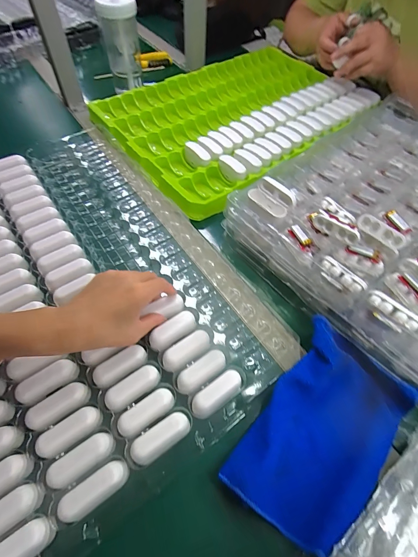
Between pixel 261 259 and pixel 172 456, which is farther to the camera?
pixel 261 259

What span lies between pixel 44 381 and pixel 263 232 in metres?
0.33

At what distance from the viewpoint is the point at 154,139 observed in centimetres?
60.6

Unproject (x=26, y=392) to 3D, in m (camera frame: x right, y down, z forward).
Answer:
(-0.198, 0.125, 0.320)

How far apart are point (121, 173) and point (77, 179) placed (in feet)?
0.26

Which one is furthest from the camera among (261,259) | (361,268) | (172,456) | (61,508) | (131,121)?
(131,121)

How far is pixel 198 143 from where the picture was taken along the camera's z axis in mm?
552

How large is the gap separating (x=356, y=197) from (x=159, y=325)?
37.8 centimetres

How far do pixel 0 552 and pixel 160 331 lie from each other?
0.755ft

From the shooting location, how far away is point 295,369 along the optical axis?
0.34m

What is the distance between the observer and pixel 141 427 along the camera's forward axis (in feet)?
1.01

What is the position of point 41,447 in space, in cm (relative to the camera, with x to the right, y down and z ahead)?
(-16.7, 16.8, 29.4)

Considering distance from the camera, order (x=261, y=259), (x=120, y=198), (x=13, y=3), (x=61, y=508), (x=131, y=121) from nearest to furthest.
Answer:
1. (x=61, y=508)
2. (x=261, y=259)
3. (x=120, y=198)
4. (x=131, y=121)
5. (x=13, y=3)

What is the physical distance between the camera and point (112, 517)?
286 millimetres

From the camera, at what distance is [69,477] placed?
28.1 cm

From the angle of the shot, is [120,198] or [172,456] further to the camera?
[120,198]

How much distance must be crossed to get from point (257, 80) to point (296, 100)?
4.99 inches

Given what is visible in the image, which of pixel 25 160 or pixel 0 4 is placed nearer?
pixel 25 160

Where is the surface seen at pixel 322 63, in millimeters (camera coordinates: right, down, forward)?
(260, -493, 659)

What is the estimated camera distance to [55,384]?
32.6 cm

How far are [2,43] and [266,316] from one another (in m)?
0.99

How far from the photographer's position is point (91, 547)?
27.3 centimetres

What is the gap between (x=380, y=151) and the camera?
20.61 inches
